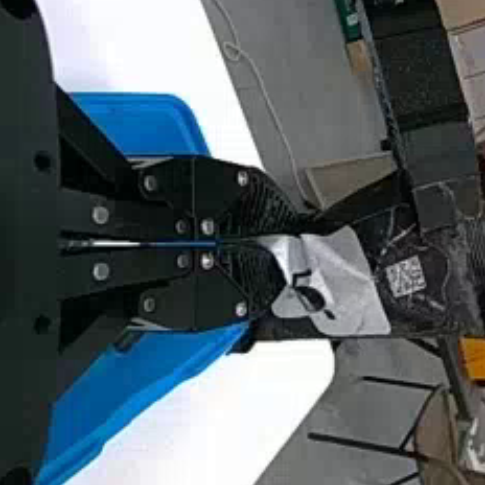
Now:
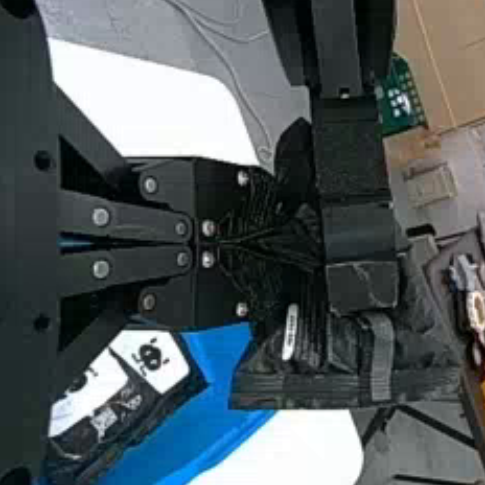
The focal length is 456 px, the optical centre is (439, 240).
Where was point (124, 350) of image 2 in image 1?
hidden
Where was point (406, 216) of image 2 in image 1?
[381, 127]
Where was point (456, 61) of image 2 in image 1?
out of view
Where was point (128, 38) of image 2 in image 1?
out of view
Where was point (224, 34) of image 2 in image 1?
out of view
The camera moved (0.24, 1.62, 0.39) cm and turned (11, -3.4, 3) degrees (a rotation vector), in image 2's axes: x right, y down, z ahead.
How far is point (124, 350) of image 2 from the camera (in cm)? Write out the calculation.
Same point in image 1: hidden, so can't triangulate
Depth by eye ≈ 38.4 cm
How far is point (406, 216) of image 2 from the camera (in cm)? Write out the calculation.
Same point in image 1: (381, 127)
Lens distortion: small
Corrected for the turn = (381, 127) rotated by (-11, 3.4, -3) degrees = (406, 219)
Parallax in y = 219 - 216 = 3 px, too small to triangulate
Depth by eye ≈ 312.7 cm
